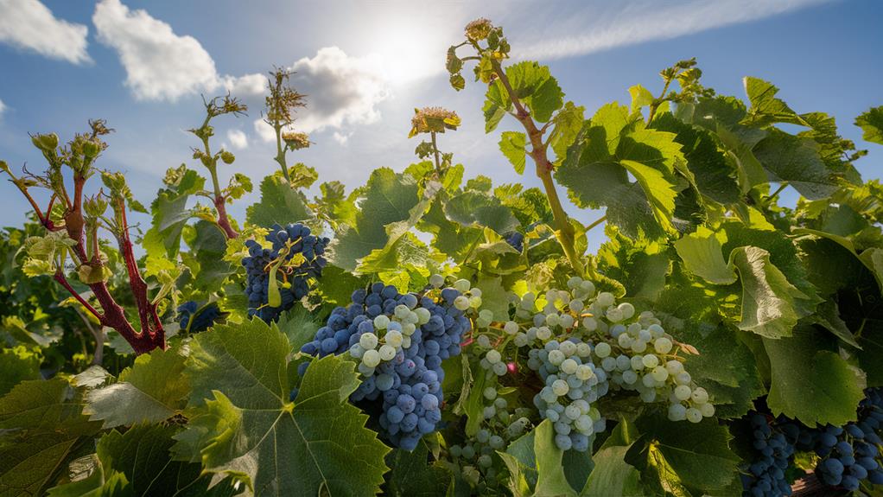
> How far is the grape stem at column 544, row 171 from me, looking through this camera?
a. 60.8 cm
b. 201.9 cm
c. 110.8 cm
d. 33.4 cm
a
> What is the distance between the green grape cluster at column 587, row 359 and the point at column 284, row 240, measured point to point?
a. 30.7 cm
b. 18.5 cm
a
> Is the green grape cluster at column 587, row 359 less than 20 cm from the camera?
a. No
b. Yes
a
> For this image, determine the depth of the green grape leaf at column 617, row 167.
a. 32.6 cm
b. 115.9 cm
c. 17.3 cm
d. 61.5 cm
d
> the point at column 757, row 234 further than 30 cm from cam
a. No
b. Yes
b
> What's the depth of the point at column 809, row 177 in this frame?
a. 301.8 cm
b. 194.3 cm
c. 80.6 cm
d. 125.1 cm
c
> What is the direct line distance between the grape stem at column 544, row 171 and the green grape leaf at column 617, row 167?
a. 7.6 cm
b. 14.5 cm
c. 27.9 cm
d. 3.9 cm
a
